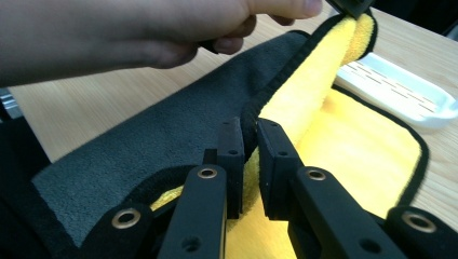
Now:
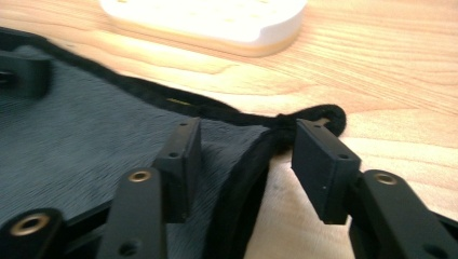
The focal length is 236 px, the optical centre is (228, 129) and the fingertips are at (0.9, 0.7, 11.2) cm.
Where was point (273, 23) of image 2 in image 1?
[438, 117]
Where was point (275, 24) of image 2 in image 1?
[439, 118]
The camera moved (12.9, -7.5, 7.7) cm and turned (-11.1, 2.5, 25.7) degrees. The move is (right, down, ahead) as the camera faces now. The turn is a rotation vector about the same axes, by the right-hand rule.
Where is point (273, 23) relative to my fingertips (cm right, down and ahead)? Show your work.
Same point in image 1: (438, 117)
Lens distortion: small
With the camera's turn undone = (438, 117) rotated by (11.1, -2.5, -25.7) degrees = (397, -19)
Parallax in x = 397 - 273 = 124 px
Pixels from centre = 397 - 228 = 169 px
Depth = (focal length * move right - pixels from centre * move ahead) / parallax = (236 * 12.9 - 169 * 7.7) / 124 = (3044.4 - 1301.3) / 124 = 1743.1 / 124 = 14.1 cm
Right of the camera = (x - centre x) * depth / focal length = (273 - 228) * 14.1 / 236 = 2.7 cm
Down from the camera = (y - centre y) * depth / focal length = (23 - 129) * 14.1 / 236 = -6.3 cm
From the fingertips = (right, down, depth) - fingertips = (2.7, -6.3, 14.1) - (0.9, 0.7, 11.2) = (1.8, -7.0, 2.9) cm
Between the fingers? no
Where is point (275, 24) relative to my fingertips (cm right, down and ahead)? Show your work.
Same point in image 1: (439, 118)
Lens distortion: small
With the camera's turn undone = (439, 118) rotated by (11.1, -2.5, -25.7) degrees = (398, -18)
Parallax in x = 398 - 275 = 123 px
Pixels from centre = 398 - 228 = 170 px
Depth = (focal length * move right - pixels from centre * move ahead) / parallax = (236 * 12.9 - 170 * 7.7) / 123 = (3044.4 - 1309) / 123 = 1735.4 / 123 = 14.1 cm
Right of the camera = (x - centre x) * depth / focal length = (275 - 228) * 14.1 / 236 = 2.8 cm
Down from the camera = (y - centre y) * depth / focal length = (24 - 129) * 14.1 / 236 = -6.3 cm
From the fingertips = (right, down, depth) - fingertips = (2.8, -6.3, 14.1) - (0.9, 0.7, 11.2) = (1.9, -7.0, 2.9) cm
Between the fingers? no
